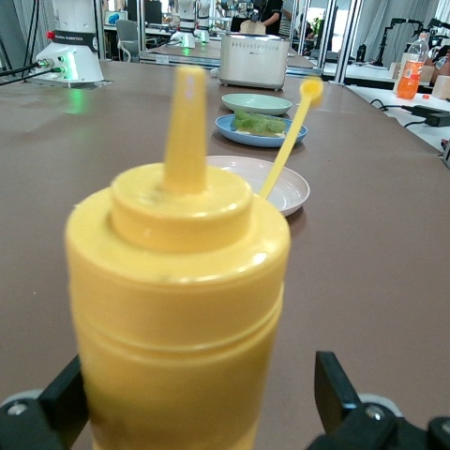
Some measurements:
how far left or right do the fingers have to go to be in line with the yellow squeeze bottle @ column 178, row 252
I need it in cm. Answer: Left by 0.4 centimeters.
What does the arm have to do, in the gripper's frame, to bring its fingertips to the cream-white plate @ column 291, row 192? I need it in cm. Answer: Right by 9.2 centimeters, up by 6.7 centimeters, forward by 35.8 centimeters.
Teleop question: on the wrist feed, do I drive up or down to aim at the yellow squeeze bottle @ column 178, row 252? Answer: Up.
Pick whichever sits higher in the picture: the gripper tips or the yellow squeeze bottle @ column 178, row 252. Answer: The yellow squeeze bottle @ column 178, row 252.
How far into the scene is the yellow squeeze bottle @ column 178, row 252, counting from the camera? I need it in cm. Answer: 9.1 centimeters.
